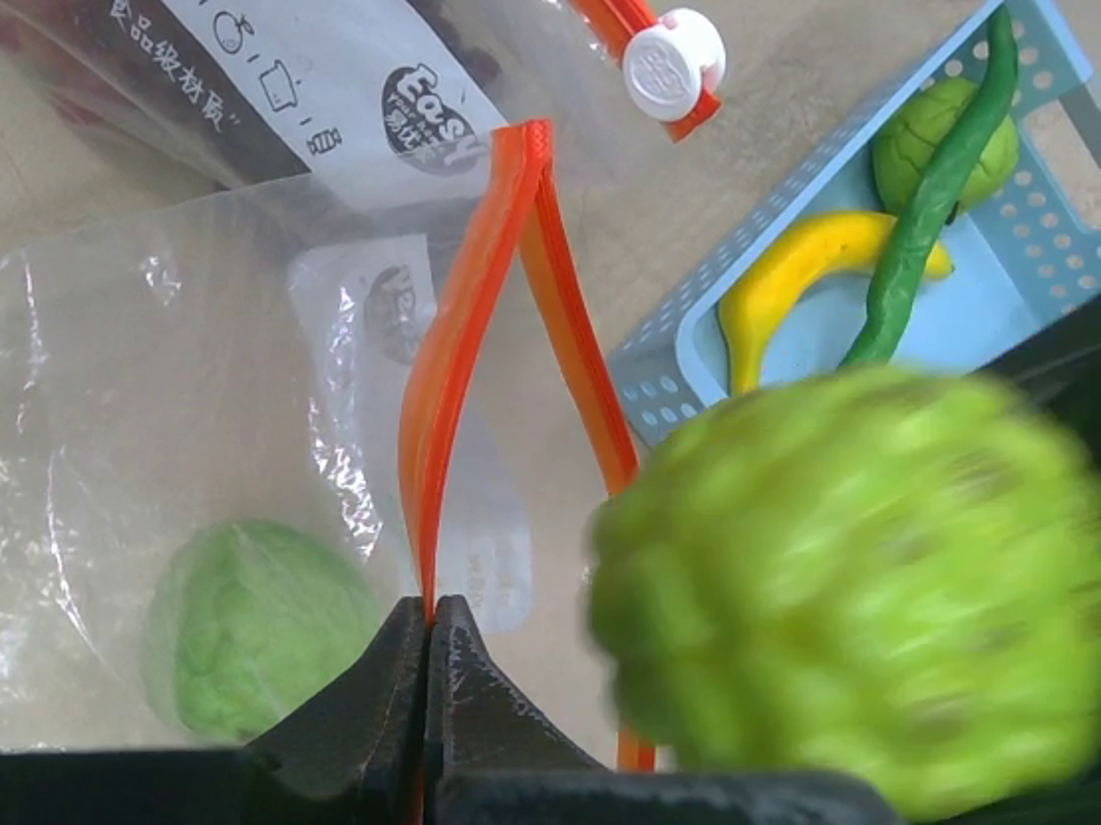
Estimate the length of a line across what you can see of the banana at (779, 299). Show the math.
Real span ≈ 10.1 cm
Endpoints: (729, 351), (865, 211)
Span in the image = √((865 - 729)² + (351 - 211)²) = 195 px
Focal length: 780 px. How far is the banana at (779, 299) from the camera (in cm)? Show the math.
Depth = focal length · real span / span in the image = 780 · 10.1 / 195 = 40.4 cm
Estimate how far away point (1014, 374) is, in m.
0.14
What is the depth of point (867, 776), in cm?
9.2
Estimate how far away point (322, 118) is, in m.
0.18
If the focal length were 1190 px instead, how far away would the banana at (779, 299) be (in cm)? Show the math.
Depth = focal length · real span / span in the image = 1190 · 10.1 / 195 = 61.6 cm
